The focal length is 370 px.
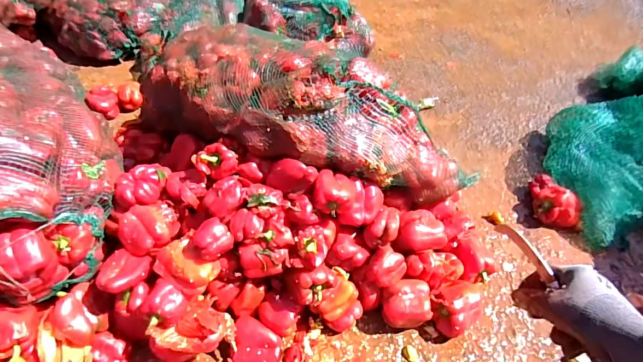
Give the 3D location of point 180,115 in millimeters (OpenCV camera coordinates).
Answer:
(-326, -151, 860)

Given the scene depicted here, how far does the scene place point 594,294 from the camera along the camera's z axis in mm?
357

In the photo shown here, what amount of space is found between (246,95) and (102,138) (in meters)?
0.310

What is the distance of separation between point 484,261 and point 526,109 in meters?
0.688

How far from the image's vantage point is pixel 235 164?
719mm

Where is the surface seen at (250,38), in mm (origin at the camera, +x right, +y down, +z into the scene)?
(-174, -350, 914)

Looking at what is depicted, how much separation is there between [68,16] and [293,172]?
152.9 cm

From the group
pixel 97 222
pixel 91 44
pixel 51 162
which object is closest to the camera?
pixel 51 162

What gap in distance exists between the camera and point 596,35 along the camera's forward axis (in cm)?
154.3

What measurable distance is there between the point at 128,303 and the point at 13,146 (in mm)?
330

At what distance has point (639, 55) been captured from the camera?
1.201 m

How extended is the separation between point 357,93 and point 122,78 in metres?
1.253

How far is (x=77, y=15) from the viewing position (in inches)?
62.08

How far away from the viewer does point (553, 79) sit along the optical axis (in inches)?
52.55

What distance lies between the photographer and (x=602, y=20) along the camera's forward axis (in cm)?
163.3

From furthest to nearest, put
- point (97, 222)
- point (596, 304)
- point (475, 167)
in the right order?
point (475, 167)
point (97, 222)
point (596, 304)

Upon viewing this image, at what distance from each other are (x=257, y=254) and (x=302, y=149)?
0.214 m

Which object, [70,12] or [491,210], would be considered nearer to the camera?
[491,210]

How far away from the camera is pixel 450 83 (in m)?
1.351

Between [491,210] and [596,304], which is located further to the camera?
[491,210]

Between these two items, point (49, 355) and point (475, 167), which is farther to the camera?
point (475, 167)

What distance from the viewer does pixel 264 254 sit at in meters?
0.691

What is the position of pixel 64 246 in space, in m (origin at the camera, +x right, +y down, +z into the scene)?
(-0.465, 0.119, 0.676)
